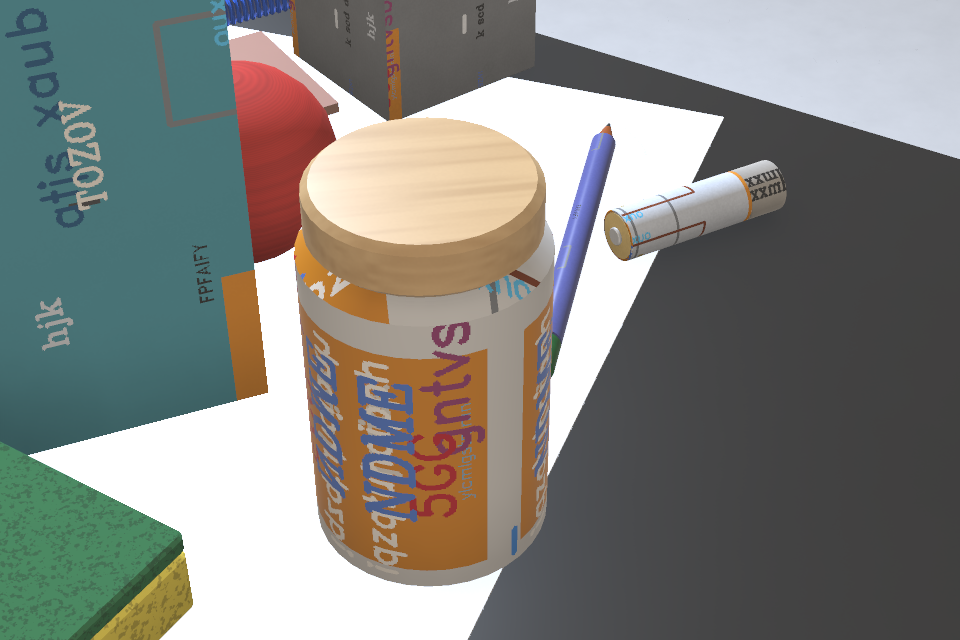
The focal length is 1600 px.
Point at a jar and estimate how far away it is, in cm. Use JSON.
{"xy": [427, 347], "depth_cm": 37.4}
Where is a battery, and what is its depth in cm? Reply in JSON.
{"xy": [694, 210], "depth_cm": 54.6}
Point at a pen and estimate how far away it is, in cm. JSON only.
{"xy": [579, 234], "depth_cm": 54.6}
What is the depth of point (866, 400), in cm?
49.3
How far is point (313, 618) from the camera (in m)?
0.424
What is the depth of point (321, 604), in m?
0.428
